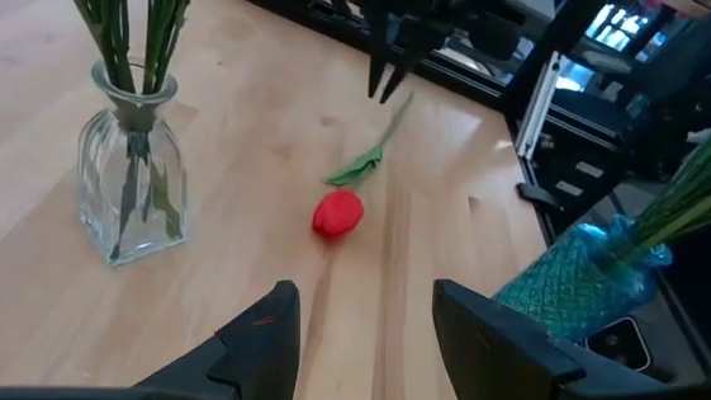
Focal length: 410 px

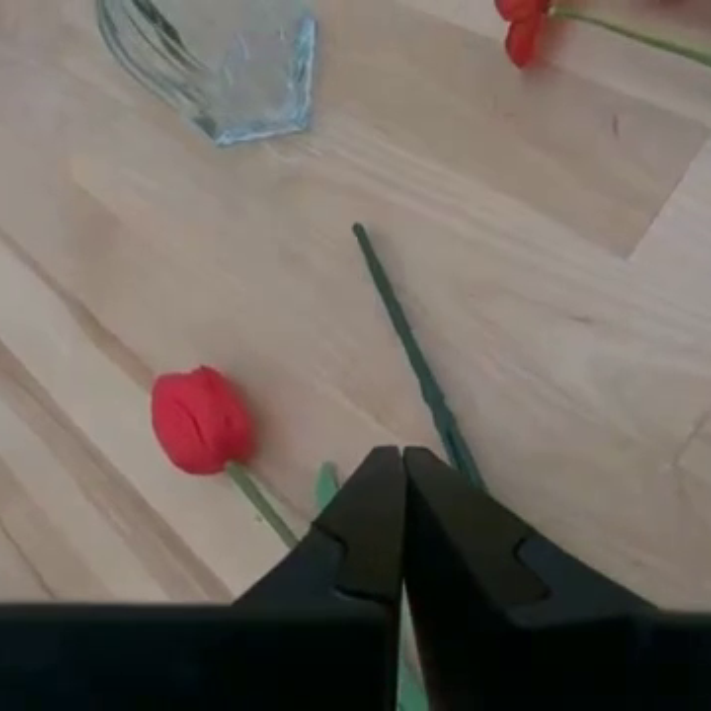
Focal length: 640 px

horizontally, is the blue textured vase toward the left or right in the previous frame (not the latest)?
right
